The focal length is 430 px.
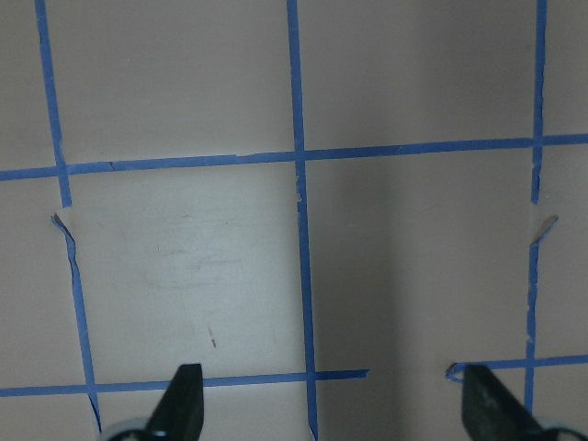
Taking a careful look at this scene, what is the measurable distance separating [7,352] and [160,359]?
0.165m

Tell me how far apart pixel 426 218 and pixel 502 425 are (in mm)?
342

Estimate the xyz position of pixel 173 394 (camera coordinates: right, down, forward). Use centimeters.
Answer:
(-3.6, 5.0, 12.4)

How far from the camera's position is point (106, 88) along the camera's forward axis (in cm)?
41.8

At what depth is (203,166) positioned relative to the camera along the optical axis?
432 mm

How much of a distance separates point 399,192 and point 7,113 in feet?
1.312

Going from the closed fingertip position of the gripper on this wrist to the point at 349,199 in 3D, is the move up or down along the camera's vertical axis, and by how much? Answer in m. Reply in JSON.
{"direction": "up", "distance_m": 0.081}

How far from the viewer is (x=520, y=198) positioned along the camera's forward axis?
1.445ft

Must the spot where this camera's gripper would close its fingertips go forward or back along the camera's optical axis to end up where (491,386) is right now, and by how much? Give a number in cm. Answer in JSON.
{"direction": "back", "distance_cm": 3.4}

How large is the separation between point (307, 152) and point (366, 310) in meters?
0.180

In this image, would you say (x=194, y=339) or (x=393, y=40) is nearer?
(x=393, y=40)

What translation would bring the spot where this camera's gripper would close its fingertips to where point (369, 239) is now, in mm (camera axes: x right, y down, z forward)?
(64, -40, 286)

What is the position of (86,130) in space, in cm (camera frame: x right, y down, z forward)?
(-20.9, -9.1, 42.5)

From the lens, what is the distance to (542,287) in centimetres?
45.6

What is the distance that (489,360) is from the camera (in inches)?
18.45

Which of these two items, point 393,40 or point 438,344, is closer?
point 393,40

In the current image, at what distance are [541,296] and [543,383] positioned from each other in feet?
0.336

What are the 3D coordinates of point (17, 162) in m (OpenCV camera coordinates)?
(-0.281, -0.061, 0.429)

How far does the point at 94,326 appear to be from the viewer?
18.01 inches

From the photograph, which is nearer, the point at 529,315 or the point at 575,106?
the point at 575,106

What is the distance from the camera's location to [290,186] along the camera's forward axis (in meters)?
0.436

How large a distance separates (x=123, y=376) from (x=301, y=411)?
0.657ft

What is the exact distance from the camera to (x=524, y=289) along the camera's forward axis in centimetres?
45.6

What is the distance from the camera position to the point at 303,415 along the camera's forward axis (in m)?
0.477

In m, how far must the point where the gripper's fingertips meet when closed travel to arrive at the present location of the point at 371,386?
0.343
